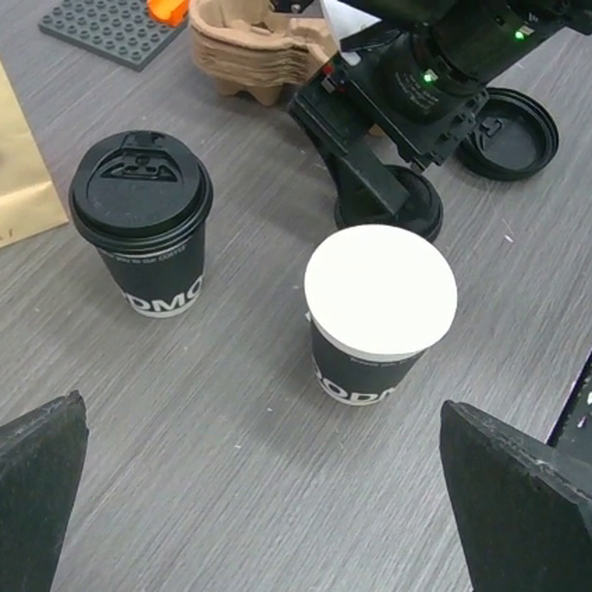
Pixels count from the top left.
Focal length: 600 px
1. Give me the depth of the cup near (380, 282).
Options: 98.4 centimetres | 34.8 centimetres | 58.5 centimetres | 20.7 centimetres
34.8 centimetres
